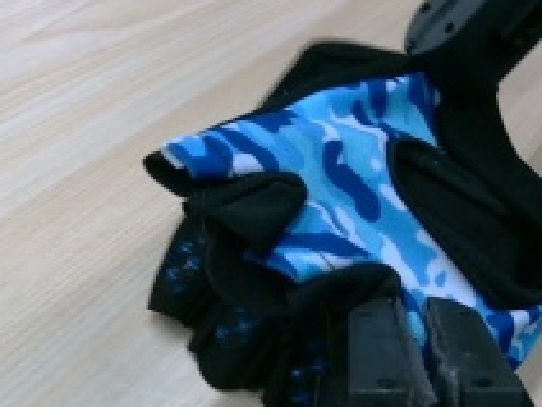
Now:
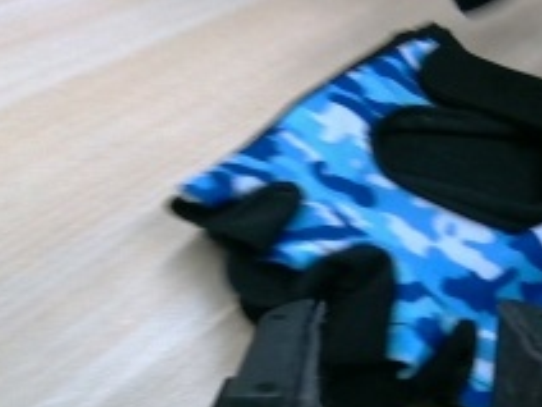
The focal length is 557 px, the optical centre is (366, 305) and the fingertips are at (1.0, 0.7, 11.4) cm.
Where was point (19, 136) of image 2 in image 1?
[20, 240]
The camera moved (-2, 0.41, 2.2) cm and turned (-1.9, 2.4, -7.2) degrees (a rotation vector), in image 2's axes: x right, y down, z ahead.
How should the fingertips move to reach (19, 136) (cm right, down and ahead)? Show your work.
Match in image 1: (20, 240)
Lens distortion: small
Corrected for the turn = (20, 240) rotated by (1.9, -2.4, 7.2) degrees = (-3, 173)
Parallax in y = 173 - 136 = 37 px
Pixels from centre = 173 - 305 = -132 px
Depth = (focal length · move down - pixels from centre · move ahead) / parallax = (557 · 0.41 - (-132) · 2.2) / 37 = (228.37 - (-290.4)) / 37 = 518.77 / 37 = 14.0 cm
Right of the camera = (x - centre x) · depth / focal length = (19 - 366) · 14.0 / 557 = -8.7 cm
Down from the camera = (y - centre y) · depth / focal length = (136 - 305) · 14.0 / 557 = -4.2 cm
Offset = (right, down, depth) - fingertips = (-8.7, -4.2, 14.0) - (1.0, 0.7, 11.4) = (-9.7, -4.9, 2.6) cm
Between the fingers? no
